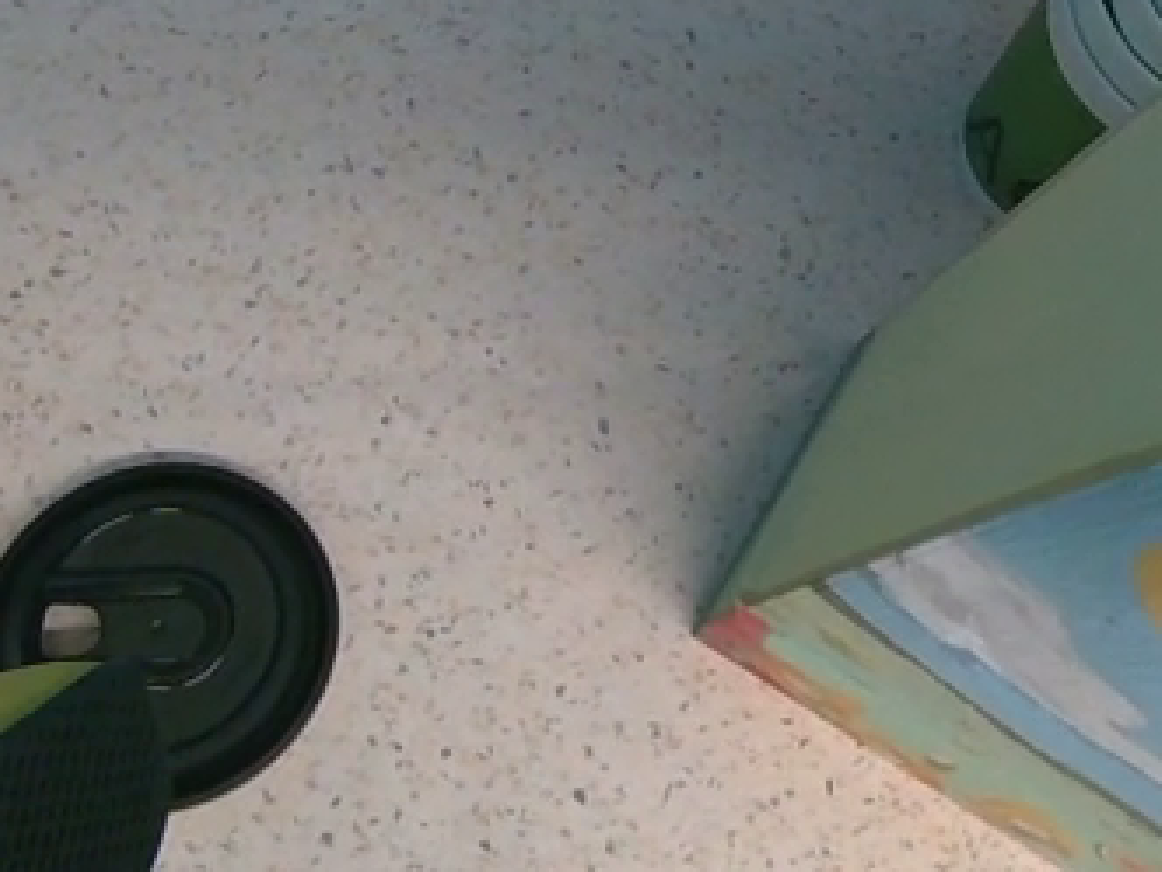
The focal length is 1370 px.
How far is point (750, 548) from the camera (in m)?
0.388
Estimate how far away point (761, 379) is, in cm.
43.7
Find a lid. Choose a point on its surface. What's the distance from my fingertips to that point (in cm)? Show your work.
Where the fingertips would meet: pixel (795, 740), depth ≈ 9.3 cm
Lid: pixel (183, 572), depth ≈ 35.5 cm
Ahead = object depth - fingertip depth = 35.5 - 9.3 = 26.2 cm
Right of the fingertips ≈ -15.7 cm
Down from the fingertips ≈ 5.3 cm
Distance = √(ahead² + right² + down²) = √(26.2² + (-15.7)² + 5.3²) = 31.0 cm
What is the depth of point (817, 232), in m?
0.461
